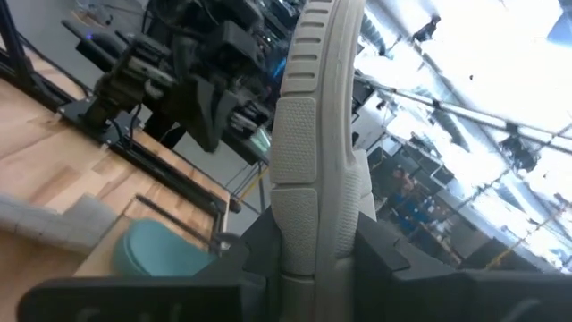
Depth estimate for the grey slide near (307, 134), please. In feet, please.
0.3 feet.
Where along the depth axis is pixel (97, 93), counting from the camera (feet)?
2.1 feet.
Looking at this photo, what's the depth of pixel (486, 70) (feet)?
12.6 feet.
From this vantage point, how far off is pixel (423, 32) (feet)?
13.9 feet.
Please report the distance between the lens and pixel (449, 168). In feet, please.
16.0 feet.
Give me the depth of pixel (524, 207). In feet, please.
14.5 feet.
